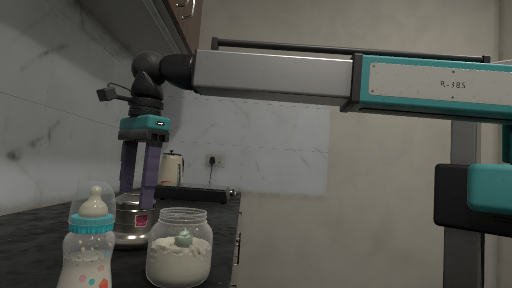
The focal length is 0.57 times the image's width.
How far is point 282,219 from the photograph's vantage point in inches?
80.72

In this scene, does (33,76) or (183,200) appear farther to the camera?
(183,200)

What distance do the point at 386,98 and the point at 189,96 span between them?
1718mm

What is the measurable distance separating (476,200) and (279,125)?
5.174 ft

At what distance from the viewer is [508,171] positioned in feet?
1.725

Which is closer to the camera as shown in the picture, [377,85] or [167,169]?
[377,85]

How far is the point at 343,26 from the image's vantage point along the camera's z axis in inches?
85.60

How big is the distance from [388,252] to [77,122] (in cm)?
203.5

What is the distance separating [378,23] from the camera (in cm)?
218.6

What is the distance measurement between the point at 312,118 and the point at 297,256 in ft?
3.167

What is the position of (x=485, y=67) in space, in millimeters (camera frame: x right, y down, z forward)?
(412, -137, 531)

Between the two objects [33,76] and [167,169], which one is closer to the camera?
[33,76]

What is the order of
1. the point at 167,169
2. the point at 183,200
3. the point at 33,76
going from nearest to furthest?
the point at 33,76
the point at 183,200
the point at 167,169

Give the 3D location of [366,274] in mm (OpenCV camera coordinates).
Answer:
(764, 902, 2044)

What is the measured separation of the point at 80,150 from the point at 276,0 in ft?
5.606

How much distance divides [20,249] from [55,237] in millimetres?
90

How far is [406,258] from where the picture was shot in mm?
2063

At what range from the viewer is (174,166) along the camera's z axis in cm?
178.0

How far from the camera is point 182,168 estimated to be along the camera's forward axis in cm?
194.4

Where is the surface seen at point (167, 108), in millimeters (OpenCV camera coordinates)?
(-620, -249, 2070)

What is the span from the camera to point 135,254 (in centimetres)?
53.8

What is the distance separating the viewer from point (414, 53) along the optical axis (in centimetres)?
57.9

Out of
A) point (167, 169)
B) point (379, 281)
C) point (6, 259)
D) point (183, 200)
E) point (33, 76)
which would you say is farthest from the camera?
point (379, 281)
